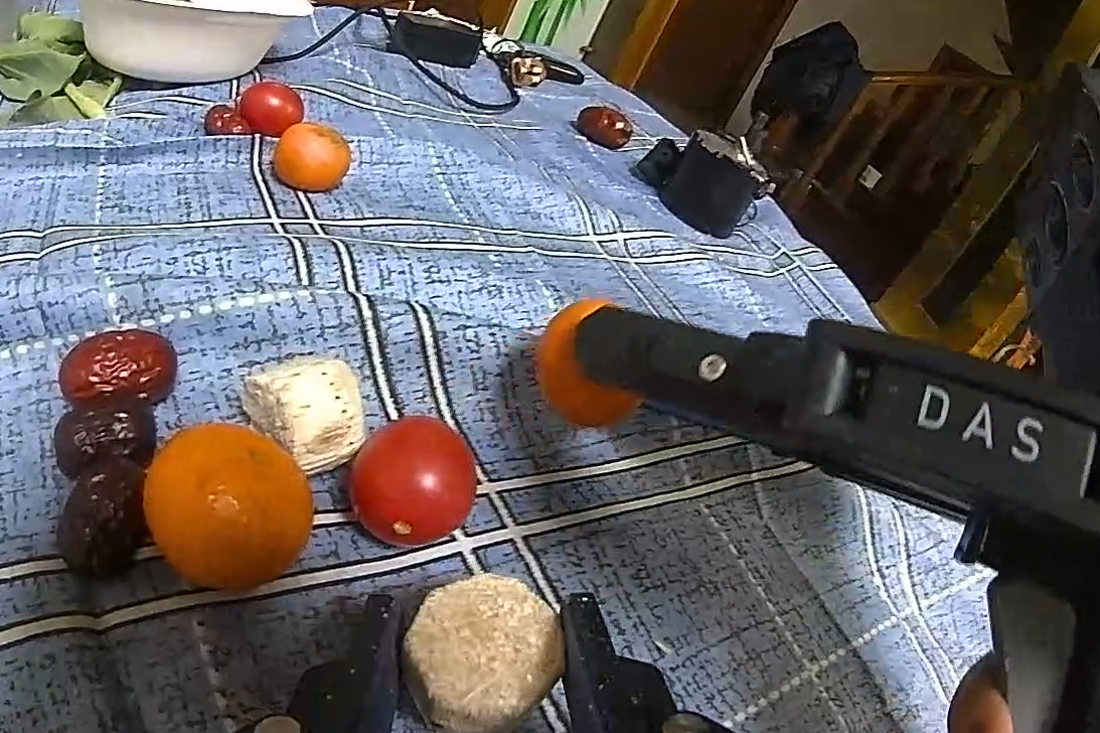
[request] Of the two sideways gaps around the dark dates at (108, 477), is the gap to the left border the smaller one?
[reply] yes
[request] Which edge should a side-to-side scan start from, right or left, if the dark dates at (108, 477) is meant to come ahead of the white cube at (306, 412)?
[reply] left
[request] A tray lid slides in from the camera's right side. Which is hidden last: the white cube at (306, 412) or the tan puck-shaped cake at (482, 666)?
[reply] the white cube
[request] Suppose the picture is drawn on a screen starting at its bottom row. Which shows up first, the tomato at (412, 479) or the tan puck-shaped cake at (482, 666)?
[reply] the tan puck-shaped cake
